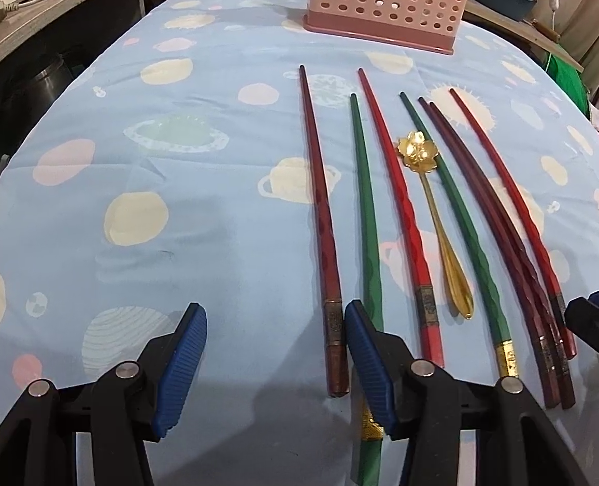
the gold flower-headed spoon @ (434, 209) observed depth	168 mm.
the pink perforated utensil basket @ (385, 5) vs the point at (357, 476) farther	The pink perforated utensil basket @ (385, 5).
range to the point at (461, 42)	346 mm.
